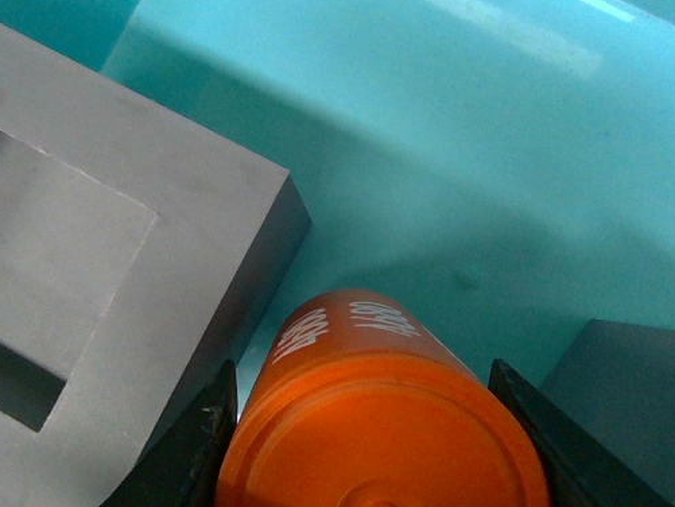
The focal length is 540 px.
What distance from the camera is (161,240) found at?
10.4cm

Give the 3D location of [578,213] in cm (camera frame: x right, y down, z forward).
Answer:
(8.0, -1.3, 18.3)

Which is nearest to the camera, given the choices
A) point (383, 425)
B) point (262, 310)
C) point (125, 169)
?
point (383, 425)

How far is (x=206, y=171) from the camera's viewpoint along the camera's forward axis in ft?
0.34

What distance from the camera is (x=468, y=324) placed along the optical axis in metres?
0.18

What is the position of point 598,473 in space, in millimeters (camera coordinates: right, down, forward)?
(35, 30, 73)

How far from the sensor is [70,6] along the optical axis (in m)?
0.16

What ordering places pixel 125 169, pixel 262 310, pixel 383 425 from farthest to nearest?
1. pixel 262 310
2. pixel 125 169
3. pixel 383 425

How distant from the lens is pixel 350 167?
184mm

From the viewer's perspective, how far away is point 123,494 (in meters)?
0.06

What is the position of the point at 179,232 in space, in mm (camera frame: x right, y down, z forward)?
(-31, -4, 104)

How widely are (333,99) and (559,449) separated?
138 millimetres

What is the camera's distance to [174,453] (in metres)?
0.07

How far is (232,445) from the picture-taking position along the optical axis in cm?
7.2

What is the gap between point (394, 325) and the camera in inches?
4.17

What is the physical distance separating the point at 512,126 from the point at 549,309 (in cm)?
6.2

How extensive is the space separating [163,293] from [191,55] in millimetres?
115

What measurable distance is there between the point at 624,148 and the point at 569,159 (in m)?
0.02

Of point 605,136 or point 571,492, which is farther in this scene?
point 605,136

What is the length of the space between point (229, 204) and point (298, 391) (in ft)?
0.15

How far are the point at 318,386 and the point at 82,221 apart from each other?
75mm

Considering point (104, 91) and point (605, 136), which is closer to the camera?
point (104, 91)

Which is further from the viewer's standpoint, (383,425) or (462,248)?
(462,248)
